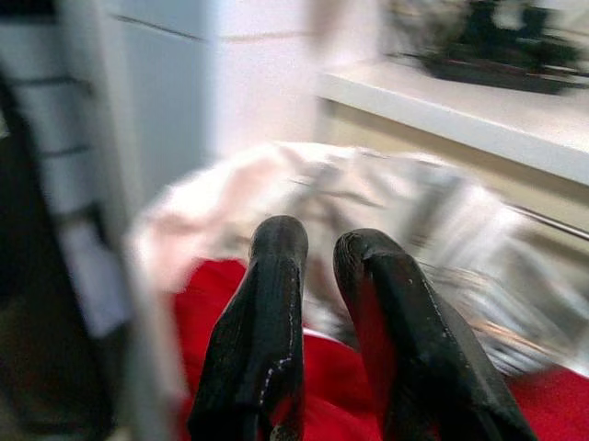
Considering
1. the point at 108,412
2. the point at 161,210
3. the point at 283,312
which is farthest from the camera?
the point at 108,412

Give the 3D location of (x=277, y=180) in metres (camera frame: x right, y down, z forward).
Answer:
(-0.016, -0.037, 0.397)

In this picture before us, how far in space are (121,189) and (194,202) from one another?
208 millimetres

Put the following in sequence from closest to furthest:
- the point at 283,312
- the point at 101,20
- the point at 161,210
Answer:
the point at 283,312 < the point at 161,210 < the point at 101,20

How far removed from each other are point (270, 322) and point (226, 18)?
0.961 ft

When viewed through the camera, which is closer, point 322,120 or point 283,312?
point 283,312

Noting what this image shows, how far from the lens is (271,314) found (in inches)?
2.51

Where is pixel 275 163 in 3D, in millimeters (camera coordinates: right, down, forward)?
(-18, -56, 395)

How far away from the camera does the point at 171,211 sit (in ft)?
0.954

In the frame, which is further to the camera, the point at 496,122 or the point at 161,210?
the point at 496,122

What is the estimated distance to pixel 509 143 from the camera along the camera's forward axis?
0.429 meters

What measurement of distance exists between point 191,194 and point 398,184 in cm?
18.1

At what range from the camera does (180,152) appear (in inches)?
15.27

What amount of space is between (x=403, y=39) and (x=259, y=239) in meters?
0.622

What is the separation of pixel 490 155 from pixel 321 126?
0.214 metres

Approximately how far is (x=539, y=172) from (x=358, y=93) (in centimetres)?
24.3

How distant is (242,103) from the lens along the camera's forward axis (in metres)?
0.348

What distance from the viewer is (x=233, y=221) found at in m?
0.369

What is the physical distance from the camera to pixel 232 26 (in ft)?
0.978

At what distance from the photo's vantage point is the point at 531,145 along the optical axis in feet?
1.373

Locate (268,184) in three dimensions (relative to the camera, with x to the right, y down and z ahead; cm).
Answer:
(-2.5, -3.3, 39.1)

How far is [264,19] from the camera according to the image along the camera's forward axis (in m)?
0.324

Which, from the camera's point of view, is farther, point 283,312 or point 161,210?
point 161,210
